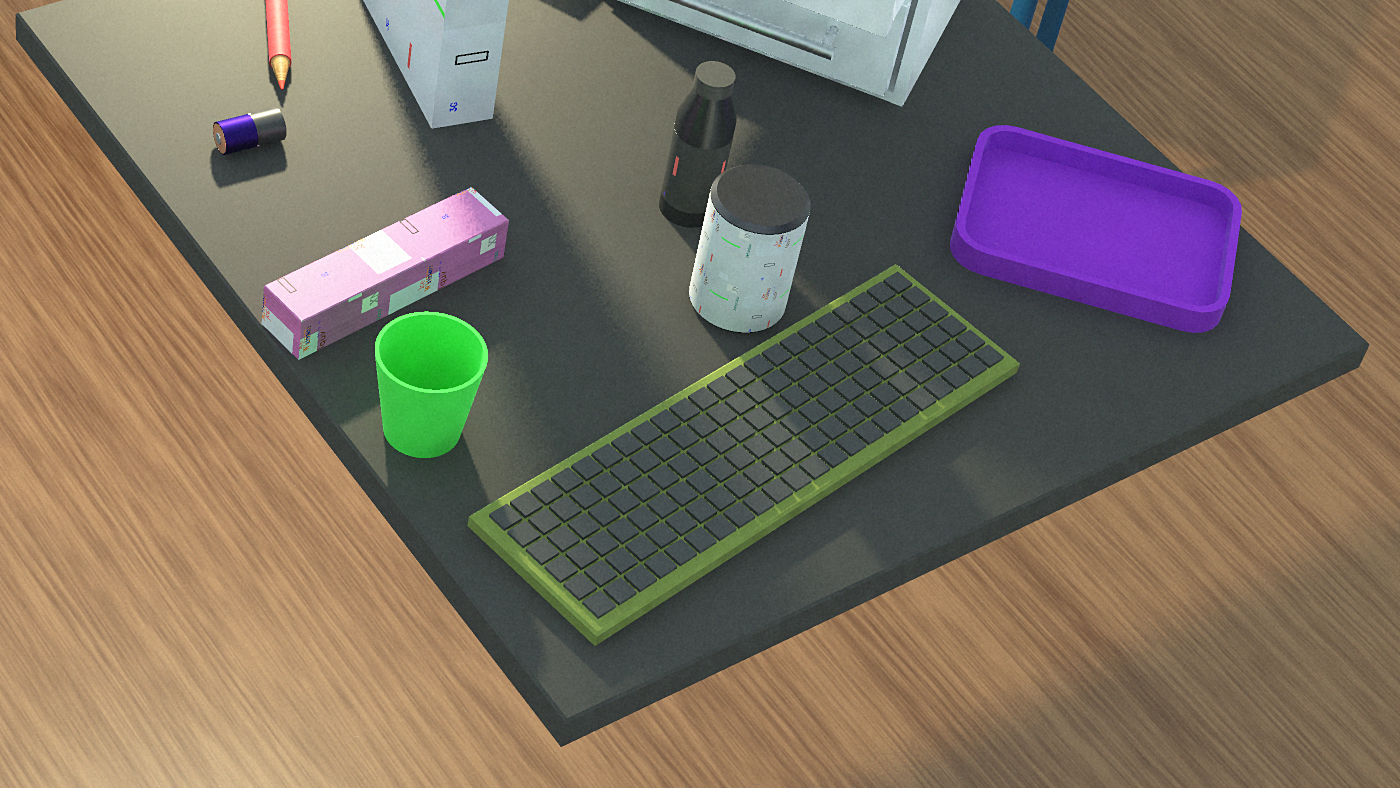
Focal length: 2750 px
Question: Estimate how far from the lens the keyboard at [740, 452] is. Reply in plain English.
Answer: In camera coordinates, the keyboard at [740, 452] has a depth of 6.4 ft.

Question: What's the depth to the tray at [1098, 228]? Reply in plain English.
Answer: The distance between the lens and the tray at [1098, 228] is 7.2 ft.

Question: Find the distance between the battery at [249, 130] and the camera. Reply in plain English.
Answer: The battery at [249, 130] has a depth from the camera of 6.9 ft.

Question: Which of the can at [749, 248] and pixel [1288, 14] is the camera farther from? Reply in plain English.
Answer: Comparing pixel [1288, 14] and the can at [749, 248], the more distant object is pixel [1288, 14].

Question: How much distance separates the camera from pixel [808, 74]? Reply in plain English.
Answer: The photo places pixel [808, 74] at a depth of 7.5 ft.

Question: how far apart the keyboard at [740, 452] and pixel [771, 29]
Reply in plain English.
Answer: Measured in 3D, the distance from the keyboard at [740, 452] to pixel [771, 29] is 1.4 ft.

